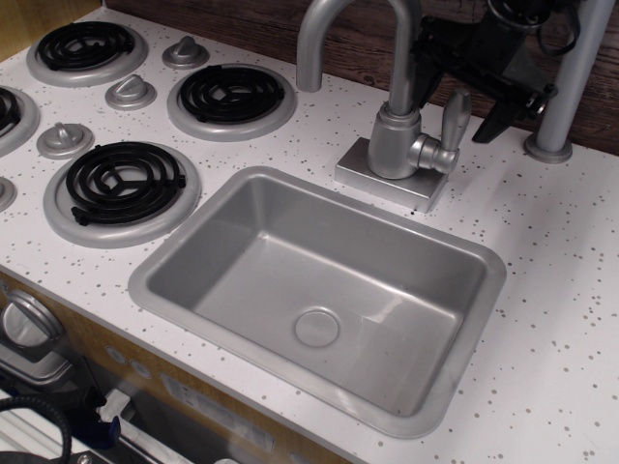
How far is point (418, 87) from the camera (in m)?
0.437
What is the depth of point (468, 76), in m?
0.416
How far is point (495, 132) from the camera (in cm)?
43.0
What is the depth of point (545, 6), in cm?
34.7
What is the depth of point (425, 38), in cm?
41.4
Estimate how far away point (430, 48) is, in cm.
41.3
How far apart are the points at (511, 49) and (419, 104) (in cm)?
9.2
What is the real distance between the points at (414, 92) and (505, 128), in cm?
7.2
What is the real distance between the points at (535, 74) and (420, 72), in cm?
7.8
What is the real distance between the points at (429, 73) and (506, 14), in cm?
7.7
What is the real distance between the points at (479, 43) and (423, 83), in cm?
5.7
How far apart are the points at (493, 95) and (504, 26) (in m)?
0.070
